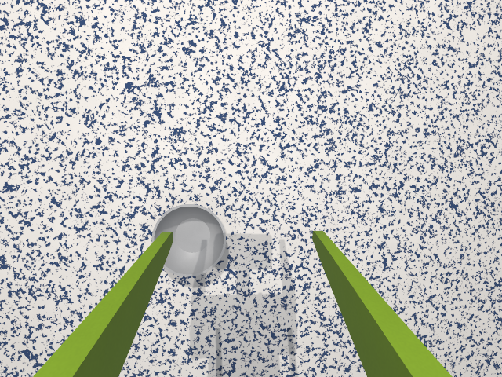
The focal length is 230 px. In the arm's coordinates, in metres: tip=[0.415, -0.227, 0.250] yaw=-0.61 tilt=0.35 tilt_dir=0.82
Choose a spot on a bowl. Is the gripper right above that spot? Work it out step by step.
Bowl: at (191, 239)
Spot straight below the gripper: (236, 205)
Error right in the image ≈ -0.063 m
Error up in the image ≈ -0.046 m
Image right, in the arm's axes = (cos(yaw), sin(yaw)) = (cos(-0.61), sin(-0.61)) = (0.820, -0.573)
Image up, in the arm's axes = (-sin(yaw), cos(yaw)) = (0.573, 0.820)
Move = error right × image right + error up × image up = -0.063 × (0.820, -0.573) + (-0.046) × (0.573, 0.820) = (-0.078, -0.002) m
Goal = tip + move = (0.415, -0.227) + (-0.078, -0.002) = (0.337, -0.229) m
Length of the move = √((-0.078)² + (-0.002)²) = 0.078 m
Lined up (within 0.02 m)? 0.078 ≥ 0.02, so no
